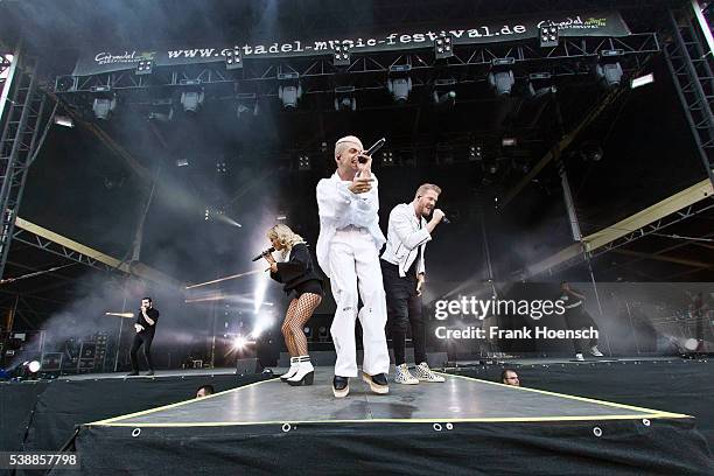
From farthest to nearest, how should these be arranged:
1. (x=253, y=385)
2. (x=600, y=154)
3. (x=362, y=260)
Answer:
(x=600, y=154) > (x=253, y=385) > (x=362, y=260)

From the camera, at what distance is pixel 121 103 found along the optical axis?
792 cm

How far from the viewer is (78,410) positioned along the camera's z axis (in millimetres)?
5211

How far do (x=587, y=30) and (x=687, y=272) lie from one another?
10.2 meters

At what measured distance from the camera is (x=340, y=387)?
227 cm

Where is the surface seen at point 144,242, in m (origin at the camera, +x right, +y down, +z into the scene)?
(-6.93, 0.13, 12.41)

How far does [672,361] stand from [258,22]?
8804mm

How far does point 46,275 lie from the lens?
39.9 feet

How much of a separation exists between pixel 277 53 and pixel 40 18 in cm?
444

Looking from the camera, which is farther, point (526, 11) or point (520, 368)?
point (526, 11)

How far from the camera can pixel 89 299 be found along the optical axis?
13.0 meters

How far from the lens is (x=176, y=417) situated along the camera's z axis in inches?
60.8

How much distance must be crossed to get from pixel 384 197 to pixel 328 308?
4279 millimetres

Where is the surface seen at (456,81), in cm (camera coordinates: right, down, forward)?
(201, -316, 769)

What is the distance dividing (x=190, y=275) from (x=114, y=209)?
4.97 metres

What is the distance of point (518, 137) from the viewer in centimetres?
1033

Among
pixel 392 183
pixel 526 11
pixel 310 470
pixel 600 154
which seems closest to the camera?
pixel 310 470

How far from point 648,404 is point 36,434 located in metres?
7.87

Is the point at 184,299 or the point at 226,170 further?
the point at 184,299

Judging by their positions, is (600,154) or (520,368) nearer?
(520,368)

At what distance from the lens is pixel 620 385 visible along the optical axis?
478 cm

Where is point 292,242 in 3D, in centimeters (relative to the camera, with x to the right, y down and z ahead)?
(-69, 4, 407)

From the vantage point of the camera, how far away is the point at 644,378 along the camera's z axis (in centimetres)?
474
